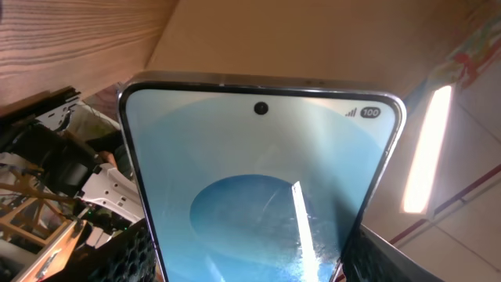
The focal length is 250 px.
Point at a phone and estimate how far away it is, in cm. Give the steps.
Position in the image: (260, 151)
Endpoints: (135, 176), (377, 184)
Apparent size = √((377 − 135)² + (184 − 176)²) = 242 px
Actual size ≈ 7.3 cm
Distance = focal length × actual size ÷ apparent size = 250 × 7.3 ÷ 242 = 7.5 cm
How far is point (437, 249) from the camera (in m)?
2.14
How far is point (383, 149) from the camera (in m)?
0.07
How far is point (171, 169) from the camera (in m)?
0.07
